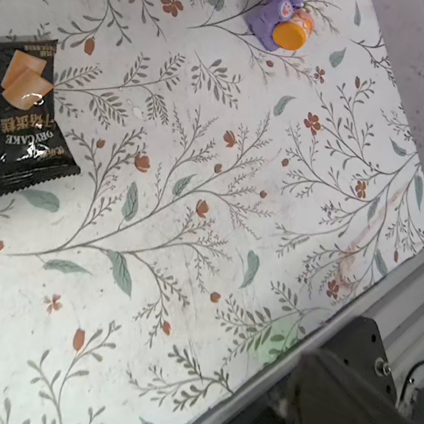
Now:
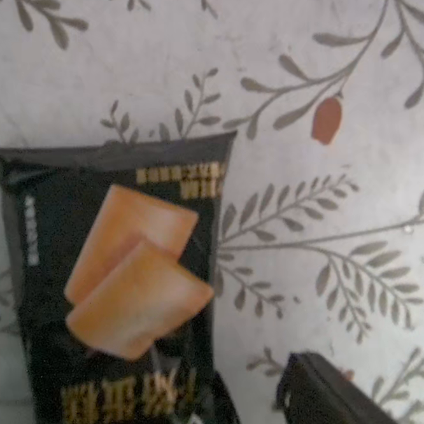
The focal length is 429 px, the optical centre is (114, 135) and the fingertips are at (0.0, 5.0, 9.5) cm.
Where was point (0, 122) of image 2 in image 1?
out of view
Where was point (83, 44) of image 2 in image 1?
out of view
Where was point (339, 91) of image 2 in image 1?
[93, 36]
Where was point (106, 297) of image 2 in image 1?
[16, 86]
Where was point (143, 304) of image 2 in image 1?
[29, 89]
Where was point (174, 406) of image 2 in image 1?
[39, 122]
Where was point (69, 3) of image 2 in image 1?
out of view
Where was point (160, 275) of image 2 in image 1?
[35, 79]
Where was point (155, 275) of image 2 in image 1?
[33, 79]
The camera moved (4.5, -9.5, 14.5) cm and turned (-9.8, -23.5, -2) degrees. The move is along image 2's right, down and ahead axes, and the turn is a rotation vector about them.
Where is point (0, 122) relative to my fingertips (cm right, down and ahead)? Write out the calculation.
Same point in image 1: out of view, so can't triangulate
Depth by eye ≈ 9.5 cm
Right of the camera = (x − centre x) × depth ÷ focal length = (0 − 114) × 9.5 ÷ 429 = -2.5 cm
Down from the camera = (y − centre y) × depth ÷ focal length = (122 − 135) × 9.5 ÷ 429 = -0.3 cm
From the fingertips = (right, down, depth) − fingertips = (-2.5, -0.3, 9.5) − (0.0, 5.0, 9.5) = (-2.5, -5.3, 0.0) cm
Would closing now pinch that exact spot? no
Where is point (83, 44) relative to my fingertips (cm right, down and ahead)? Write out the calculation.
Same point in image 1: out of view, so can't triangulate
Depth by eye ≈ 9.7 cm
Right of the camera ≈ -0.7 cm
Down from the camera ≈ -1.9 cm
From the fingertips = (right, down, depth) − fingertips = (-0.7, -1.9, 9.7) − (0.0, 5.0, 9.5) = (-0.7, -6.9, 0.2) cm
Would closing now pinch that exact spot? no
